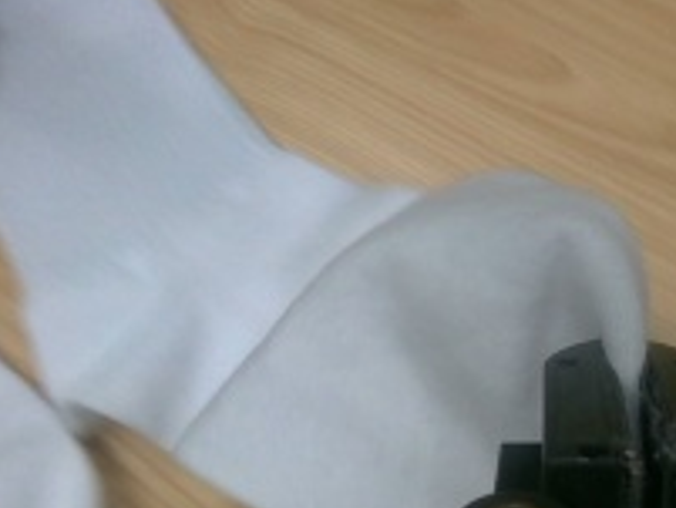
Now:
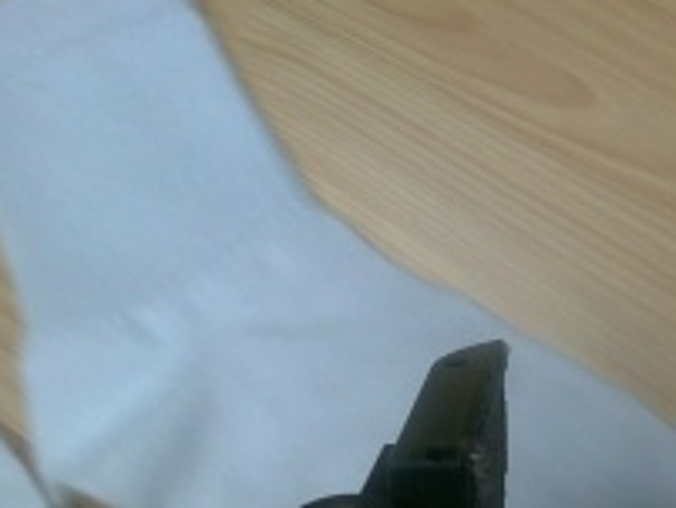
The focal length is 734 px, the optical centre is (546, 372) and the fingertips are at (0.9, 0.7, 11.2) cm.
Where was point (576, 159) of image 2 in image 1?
[557, 129]
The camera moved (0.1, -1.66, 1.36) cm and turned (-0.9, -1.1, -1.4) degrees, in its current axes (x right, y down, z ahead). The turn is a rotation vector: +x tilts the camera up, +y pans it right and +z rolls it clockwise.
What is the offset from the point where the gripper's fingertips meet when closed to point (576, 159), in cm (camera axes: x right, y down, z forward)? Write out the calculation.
In image 1: (557, 129)
Lens distortion: small
Corrected for the turn = (557, 129) rotated by (0.9, 1.1, 1.4) degrees = (577, 117)
Parallax in y = 117 - 159 = -42 px
Pixels from centre = 117 - 372 = -255 px
Depth = (focal length * move down - pixels from centre * move ahead) / parallax = (734 * (-1.66) - (-255) * 1.36) / (-42) = (-1218.44 - (-346.8)) / (-42) = -871.64 / (-42) = 20.8 cm
Right of the camera = (x - centre x) * depth / focal length = (576 - 546) * 20.8 / 734 = 0.9 cm
Down from the camera = (y - centre y) * depth / focal length = (159 - 372) * 20.8 / 734 = -6.0 cm
From the fingertips = (right, down, depth) - fingertips = (0.9, -6.0, 20.8) - (0.9, 0.7, 11.2) = (0.0, -6.7, 9.6) cm
Between the fingers? no
